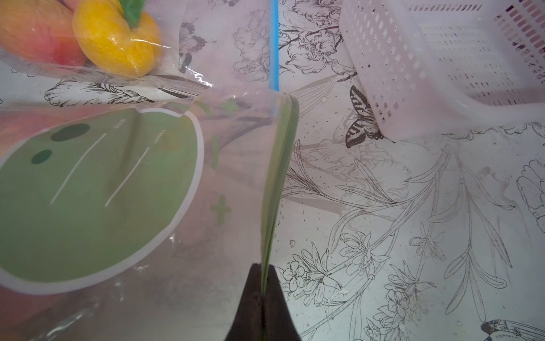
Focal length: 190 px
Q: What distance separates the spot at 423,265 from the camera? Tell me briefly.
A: About 19.8 cm.
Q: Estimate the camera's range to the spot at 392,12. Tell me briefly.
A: About 15.9 cm from the camera.
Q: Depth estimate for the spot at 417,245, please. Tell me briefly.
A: Approximately 20.4 cm.
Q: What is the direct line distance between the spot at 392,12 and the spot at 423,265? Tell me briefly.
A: Estimated: 22.8 cm.
